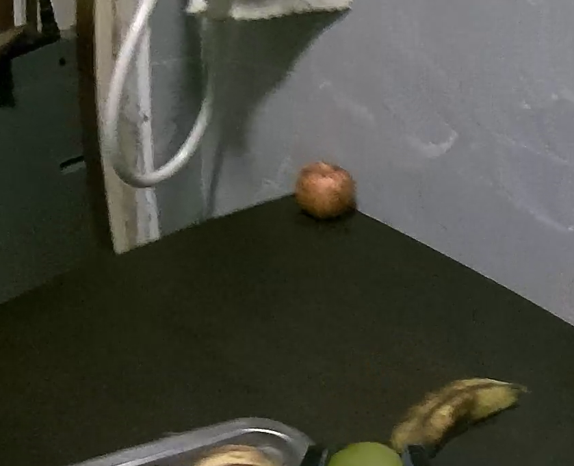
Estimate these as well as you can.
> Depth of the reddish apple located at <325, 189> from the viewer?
53.9 cm
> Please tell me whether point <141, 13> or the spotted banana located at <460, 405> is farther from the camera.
point <141, 13>
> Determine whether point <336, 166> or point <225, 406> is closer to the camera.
point <225, 406>
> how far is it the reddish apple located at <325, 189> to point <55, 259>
82.7 cm
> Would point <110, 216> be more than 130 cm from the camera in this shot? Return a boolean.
false
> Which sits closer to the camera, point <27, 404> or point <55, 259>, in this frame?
point <27, 404>
